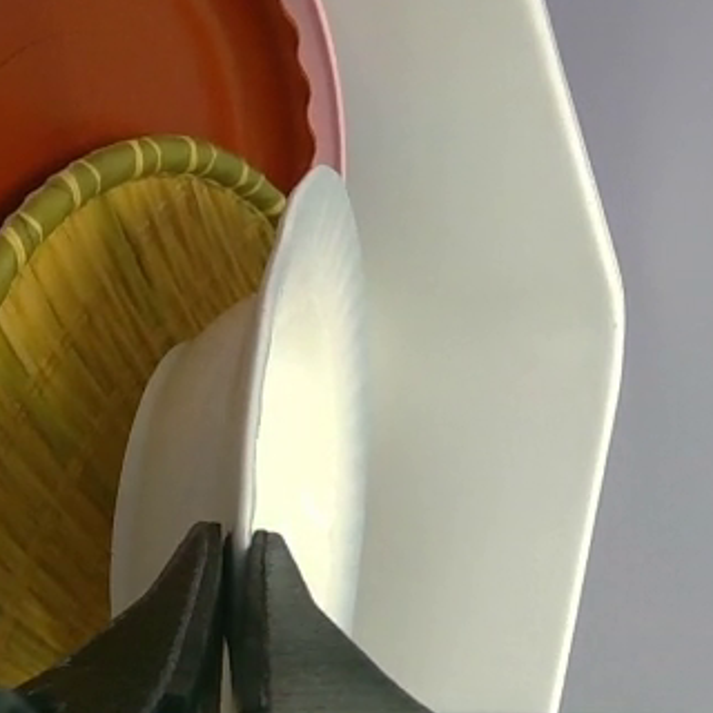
Input: If this image were projected onto a see-through screen, is the woven yellow plate seen at (61,395) on the right or left for viewers behind the screen?
Output: right
Input: Suppose the image were accidentally flipped top-to-bottom. On which side of centre would the woven yellow plate seen at (61,395) then be, right or left?
Output: left
